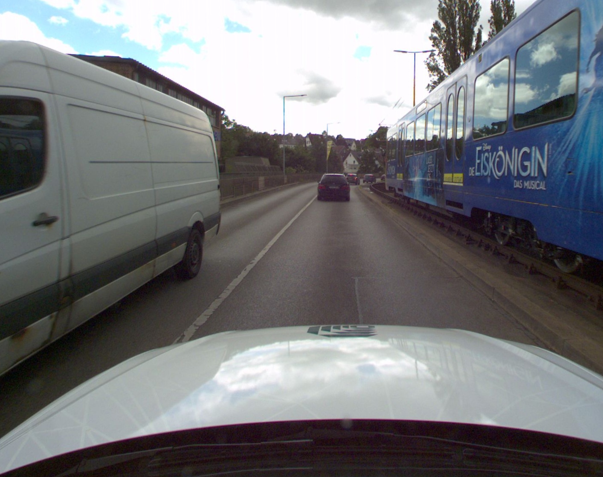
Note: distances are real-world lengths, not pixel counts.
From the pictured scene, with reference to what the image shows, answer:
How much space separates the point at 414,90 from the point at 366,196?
27.8 feet

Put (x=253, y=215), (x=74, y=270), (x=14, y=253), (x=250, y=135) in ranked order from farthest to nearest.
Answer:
(x=250, y=135), (x=253, y=215), (x=74, y=270), (x=14, y=253)

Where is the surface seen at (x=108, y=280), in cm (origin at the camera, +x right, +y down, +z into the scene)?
(-168, 34, 392)

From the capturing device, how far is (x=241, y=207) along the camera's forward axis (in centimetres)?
1774

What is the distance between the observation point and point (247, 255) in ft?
25.7

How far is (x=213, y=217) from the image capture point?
288 inches

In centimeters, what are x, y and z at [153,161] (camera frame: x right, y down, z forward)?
(-169, -89, 483)

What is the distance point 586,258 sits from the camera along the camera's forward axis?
6.71 metres

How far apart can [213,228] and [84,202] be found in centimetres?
359

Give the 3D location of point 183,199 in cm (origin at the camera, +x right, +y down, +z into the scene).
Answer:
(-157, -54, 572)

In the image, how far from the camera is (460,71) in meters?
7.59

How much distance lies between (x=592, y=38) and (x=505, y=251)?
408 centimetres

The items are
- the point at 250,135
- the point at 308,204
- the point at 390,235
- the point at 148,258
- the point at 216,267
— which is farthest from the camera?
the point at 250,135

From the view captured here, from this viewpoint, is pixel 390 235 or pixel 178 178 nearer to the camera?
pixel 178 178

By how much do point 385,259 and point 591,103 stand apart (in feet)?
14.0

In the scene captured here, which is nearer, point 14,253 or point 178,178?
point 14,253

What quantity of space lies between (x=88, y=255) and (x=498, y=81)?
5.55 m

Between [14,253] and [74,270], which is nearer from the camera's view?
[14,253]

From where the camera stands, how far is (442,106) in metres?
8.88

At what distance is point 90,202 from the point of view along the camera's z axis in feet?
11.9

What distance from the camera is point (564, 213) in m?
4.11

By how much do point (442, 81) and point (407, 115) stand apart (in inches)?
194

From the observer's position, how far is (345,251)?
7979 mm
